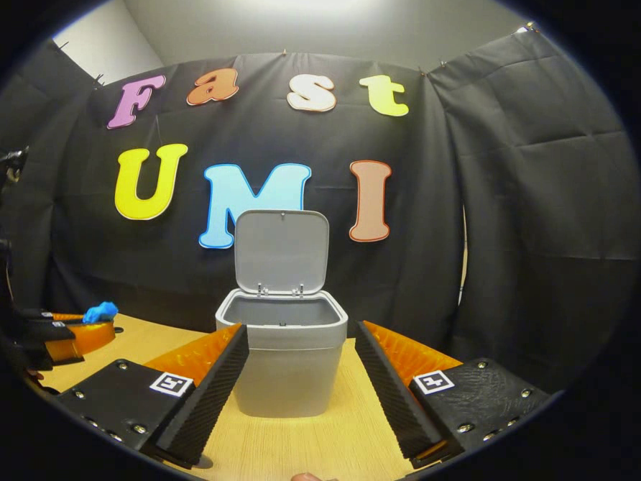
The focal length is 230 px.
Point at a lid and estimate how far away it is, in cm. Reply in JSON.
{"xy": [281, 235], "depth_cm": 46.0}
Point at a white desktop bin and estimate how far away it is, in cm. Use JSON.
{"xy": [290, 314], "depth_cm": 47.5}
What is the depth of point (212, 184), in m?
0.679
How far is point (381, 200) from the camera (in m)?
0.740
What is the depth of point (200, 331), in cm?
69.2
